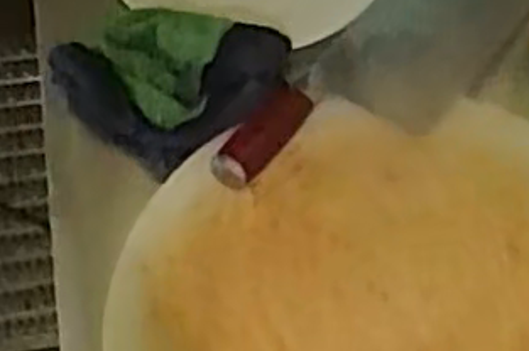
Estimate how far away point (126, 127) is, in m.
0.81
